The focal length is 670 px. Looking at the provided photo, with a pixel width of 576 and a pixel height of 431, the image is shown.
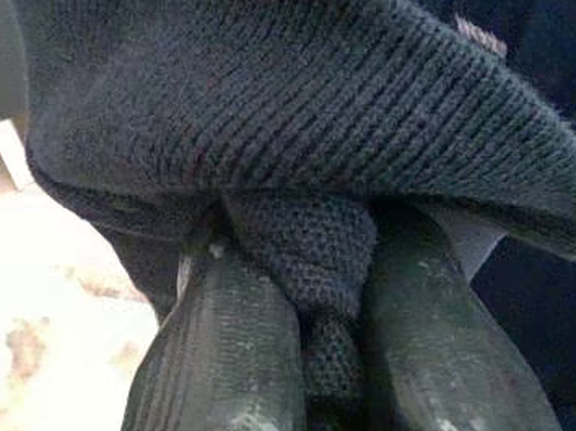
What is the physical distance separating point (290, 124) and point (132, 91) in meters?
0.025

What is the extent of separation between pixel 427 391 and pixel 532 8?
27.1cm

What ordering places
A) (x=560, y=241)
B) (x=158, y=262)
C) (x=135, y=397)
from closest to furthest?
1. (x=135, y=397)
2. (x=560, y=241)
3. (x=158, y=262)

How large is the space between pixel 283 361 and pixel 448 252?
0.024 m

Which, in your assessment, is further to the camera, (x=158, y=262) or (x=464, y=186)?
(x=158, y=262)

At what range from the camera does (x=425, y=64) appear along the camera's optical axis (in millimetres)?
63

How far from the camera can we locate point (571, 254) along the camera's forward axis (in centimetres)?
8.3

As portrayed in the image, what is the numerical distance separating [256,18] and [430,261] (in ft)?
0.103

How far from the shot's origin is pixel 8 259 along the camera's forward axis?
1.033 meters

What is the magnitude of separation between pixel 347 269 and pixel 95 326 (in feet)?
3.095

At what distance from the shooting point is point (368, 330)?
66mm

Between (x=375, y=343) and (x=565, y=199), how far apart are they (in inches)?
1.16

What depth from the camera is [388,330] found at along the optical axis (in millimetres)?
63

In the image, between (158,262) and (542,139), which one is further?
(158,262)

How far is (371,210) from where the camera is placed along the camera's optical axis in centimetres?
7.3

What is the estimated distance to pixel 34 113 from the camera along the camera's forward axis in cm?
10.6

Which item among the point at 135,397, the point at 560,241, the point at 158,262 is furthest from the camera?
the point at 158,262

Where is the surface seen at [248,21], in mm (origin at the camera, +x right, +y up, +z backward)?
(-4, 21, -68)

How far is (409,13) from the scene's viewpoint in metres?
0.062

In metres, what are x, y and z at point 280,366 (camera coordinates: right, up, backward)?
(-0.001, -0.013, -0.058)

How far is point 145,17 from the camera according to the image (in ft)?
0.257

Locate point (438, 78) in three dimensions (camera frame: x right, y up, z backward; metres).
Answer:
(0.015, 0.013, -0.063)
